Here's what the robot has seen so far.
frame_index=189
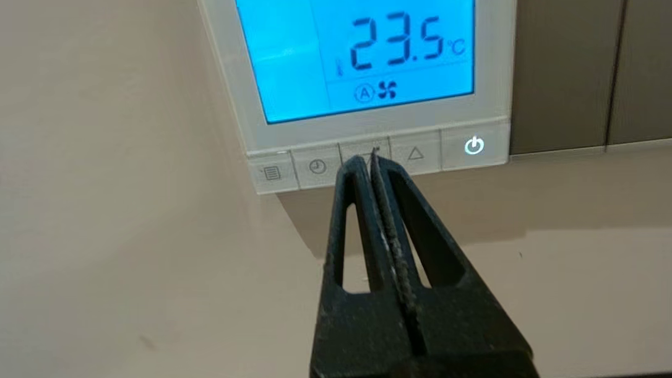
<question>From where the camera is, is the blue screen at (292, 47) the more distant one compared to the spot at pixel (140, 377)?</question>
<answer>nope</answer>
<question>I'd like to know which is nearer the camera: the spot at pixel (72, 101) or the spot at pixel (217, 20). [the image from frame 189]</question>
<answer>the spot at pixel (217, 20)</answer>
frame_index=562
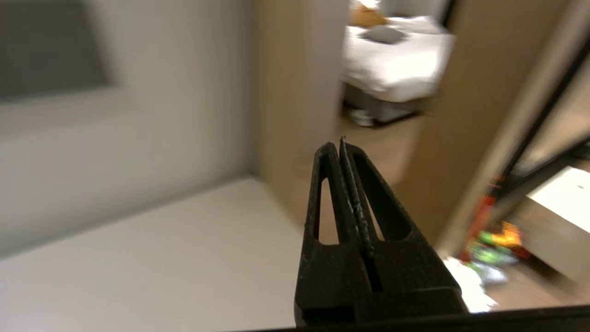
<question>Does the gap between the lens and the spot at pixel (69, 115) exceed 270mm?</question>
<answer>yep</answer>
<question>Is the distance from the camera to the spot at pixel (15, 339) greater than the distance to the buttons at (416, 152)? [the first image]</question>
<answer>yep</answer>
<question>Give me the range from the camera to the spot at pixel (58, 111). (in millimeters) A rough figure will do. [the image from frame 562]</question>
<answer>~397mm</answer>
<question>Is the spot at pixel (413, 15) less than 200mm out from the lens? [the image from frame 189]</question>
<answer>yep</answer>
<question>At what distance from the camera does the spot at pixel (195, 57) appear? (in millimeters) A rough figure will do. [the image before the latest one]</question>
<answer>~127mm</answer>
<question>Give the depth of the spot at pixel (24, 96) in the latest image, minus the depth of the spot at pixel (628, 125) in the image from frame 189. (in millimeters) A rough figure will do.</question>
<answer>257mm</answer>
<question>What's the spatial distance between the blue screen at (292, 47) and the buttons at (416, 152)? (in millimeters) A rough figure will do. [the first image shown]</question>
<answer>~48mm</answer>
